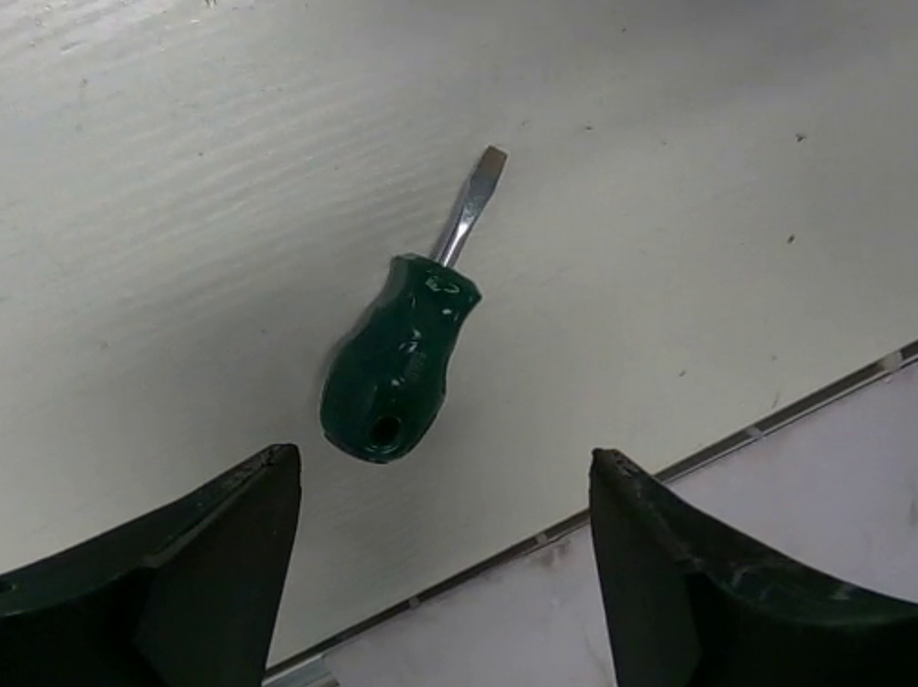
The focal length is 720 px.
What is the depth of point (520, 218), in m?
0.223
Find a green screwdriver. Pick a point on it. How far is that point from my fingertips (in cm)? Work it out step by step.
Where the fingertips would meet: pixel (441, 464), depth: about 14.9 cm
Green screwdriver: pixel (384, 390), depth: about 19.9 cm
Ahead = object depth - fingertip depth = 19.9 - 14.9 = 5.0 cm
Right of the fingertips: about -1.7 cm
Down from the fingertips: about -1.5 cm
Distance = sqrt(ahead^2 + right^2 + down^2) = sqrt(5.0^2 + (-1.7)^2 + (-1.5)^2) = 5.5 cm
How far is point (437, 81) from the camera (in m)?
0.201
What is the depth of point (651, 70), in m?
0.217
